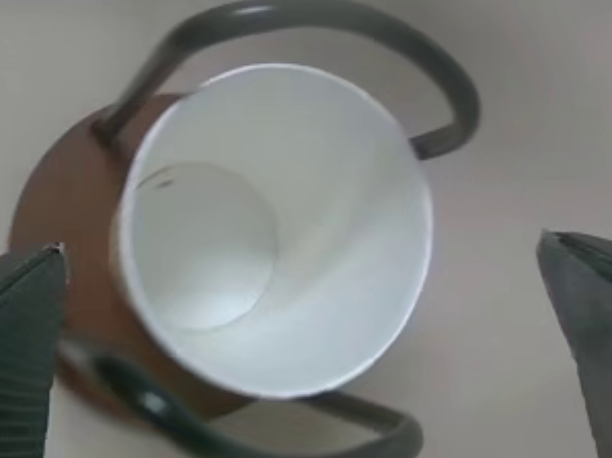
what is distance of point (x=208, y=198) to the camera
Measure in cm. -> ~26.5 cm.
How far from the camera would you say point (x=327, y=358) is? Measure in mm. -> ~199 mm.
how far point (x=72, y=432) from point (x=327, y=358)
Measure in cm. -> ~9.5 cm.
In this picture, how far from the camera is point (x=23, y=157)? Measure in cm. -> ~24.7 cm.
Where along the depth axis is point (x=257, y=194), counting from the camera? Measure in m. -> ~0.267 m.
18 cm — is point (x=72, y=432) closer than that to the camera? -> No.
